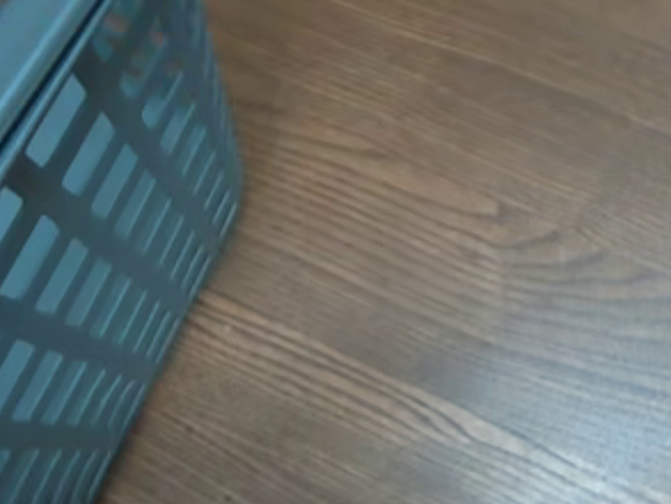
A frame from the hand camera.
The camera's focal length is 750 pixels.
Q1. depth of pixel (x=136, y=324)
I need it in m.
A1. 0.342

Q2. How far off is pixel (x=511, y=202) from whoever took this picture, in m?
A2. 0.446

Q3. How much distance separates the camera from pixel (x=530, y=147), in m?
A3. 0.456

